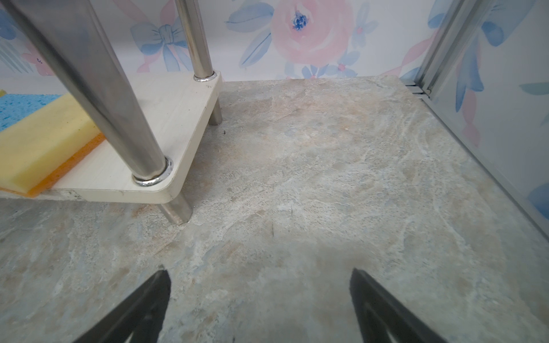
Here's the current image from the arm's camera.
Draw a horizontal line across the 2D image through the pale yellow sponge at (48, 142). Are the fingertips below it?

yes

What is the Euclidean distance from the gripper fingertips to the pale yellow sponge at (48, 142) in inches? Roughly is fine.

7 inches

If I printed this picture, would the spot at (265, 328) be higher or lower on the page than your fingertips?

lower

